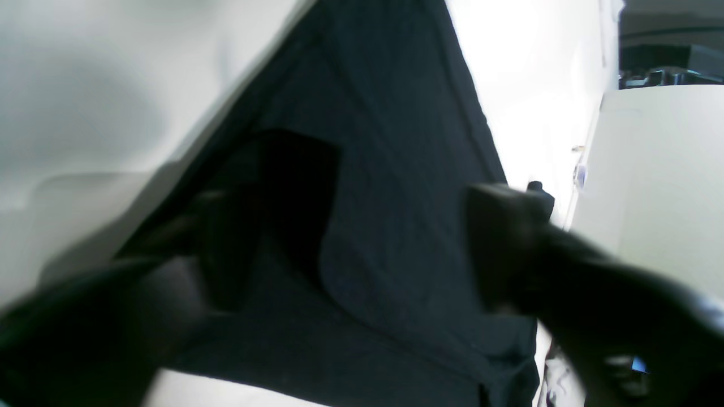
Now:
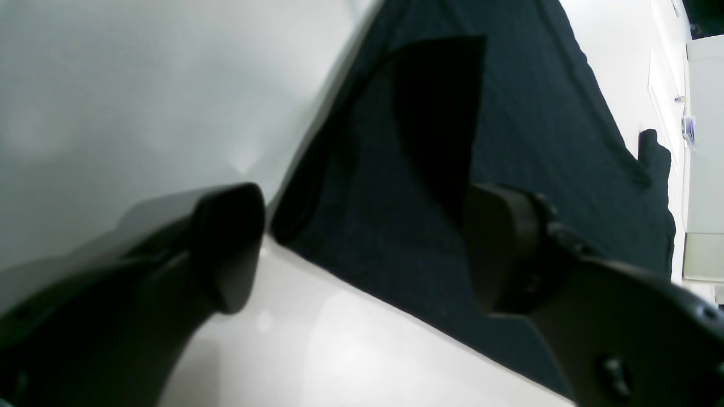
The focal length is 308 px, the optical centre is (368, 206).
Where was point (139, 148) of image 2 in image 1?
out of view
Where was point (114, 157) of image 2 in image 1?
out of view
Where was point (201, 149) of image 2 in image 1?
out of view
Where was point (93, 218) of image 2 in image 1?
out of view
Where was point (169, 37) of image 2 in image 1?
out of view
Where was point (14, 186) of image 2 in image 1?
out of view
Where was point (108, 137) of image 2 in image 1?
out of view
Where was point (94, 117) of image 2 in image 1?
out of view
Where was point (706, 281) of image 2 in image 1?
hidden
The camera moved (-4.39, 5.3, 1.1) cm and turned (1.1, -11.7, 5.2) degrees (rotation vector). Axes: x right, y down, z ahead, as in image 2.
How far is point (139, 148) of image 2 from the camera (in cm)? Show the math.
In image 1: out of view, so can't triangulate
Estimated depth ~ 9.9 cm
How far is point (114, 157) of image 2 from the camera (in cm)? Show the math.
In image 1: out of view, so can't triangulate
Estimated depth ~ 9.6 cm
